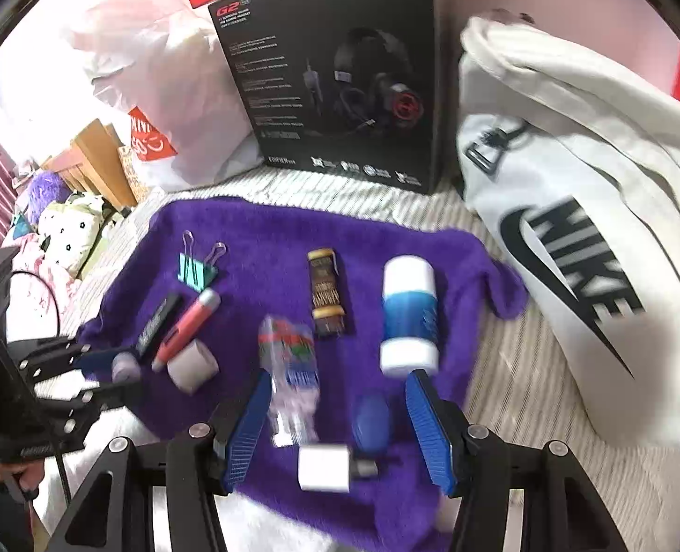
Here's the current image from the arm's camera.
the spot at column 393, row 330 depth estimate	169 mm
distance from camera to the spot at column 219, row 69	240 mm
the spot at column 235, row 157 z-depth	330 mm
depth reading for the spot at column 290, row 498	129 mm
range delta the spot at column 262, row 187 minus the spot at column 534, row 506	285 mm
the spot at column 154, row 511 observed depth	139 mm
